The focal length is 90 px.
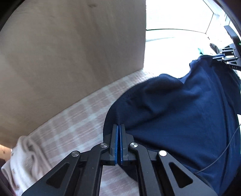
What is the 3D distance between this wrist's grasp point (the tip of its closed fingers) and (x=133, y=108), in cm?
3.2

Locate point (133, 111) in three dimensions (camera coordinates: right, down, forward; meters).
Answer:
(0.021, 0.016, 0.131)

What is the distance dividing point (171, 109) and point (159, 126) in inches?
1.48

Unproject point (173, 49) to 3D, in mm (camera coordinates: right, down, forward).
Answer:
(170, -164, 222)

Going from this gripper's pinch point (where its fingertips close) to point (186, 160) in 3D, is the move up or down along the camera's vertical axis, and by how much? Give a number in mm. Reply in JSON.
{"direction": "down", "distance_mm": 61}

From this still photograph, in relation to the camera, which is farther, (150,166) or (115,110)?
(115,110)

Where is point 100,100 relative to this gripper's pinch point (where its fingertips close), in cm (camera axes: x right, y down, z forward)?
(-3.3, -3.6, 3.7)

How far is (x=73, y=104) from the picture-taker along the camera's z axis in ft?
0.550

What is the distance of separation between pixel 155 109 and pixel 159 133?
0.120ft

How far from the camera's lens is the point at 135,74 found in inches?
7.37

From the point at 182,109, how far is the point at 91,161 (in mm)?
158

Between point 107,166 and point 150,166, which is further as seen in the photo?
point 107,166

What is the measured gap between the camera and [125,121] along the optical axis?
124mm

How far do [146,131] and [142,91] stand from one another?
0.059m

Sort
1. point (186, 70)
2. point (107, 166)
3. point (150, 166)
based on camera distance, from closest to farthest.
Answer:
point (150, 166) < point (107, 166) < point (186, 70)

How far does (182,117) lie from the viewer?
13.1cm

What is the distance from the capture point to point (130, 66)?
179 mm

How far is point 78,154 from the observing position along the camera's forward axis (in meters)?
0.059

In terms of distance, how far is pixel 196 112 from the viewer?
5.19 inches

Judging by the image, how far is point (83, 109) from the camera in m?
0.162

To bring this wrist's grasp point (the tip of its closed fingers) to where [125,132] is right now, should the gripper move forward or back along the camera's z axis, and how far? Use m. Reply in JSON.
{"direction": "back", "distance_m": 0.040}

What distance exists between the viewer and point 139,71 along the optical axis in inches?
7.46

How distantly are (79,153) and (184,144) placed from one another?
5.82 inches

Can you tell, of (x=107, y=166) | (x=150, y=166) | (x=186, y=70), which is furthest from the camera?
(x=186, y=70)

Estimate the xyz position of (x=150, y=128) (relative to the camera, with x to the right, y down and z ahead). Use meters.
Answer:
(0.046, 0.040, 0.126)

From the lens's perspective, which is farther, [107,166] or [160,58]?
[160,58]

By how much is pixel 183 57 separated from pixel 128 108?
240 mm
